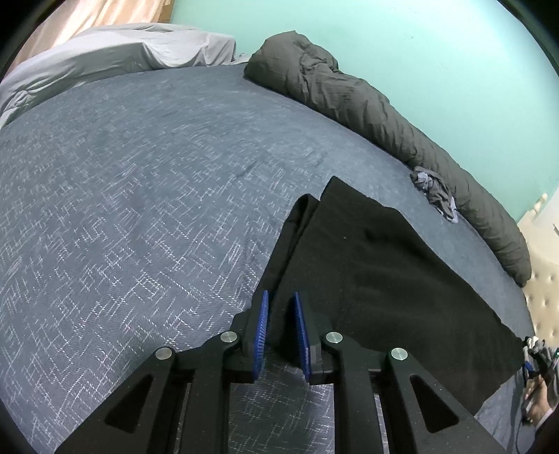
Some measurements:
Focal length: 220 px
Prompt: The surface at x=242, y=357 and the surface at x=284, y=423: distance, in centimeters?
Response: around 8.2 cm

Prompt: I'd like the distance from the camera to the surface at x=233, y=255. (Unit: centimeters)
Response: around 16.5 cm

Prompt: Say the depth of the surface at x=129, y=294. (Unit: centimeters)
Response: around 11.0 cm

Prompt: 10 cm: is the surface at x=242, y=357 farther than that from the camera? (Y/N)
Response: N

Prompt: camera to the surface at x=170, y=289 distance pls
(Unit: centimeters)
Response: around 12.6 cm

Prompt: How far is the surface at x=170, y=289 away from the surface at x=233, y=255, in centimeters?
Response: around 5.7 cm

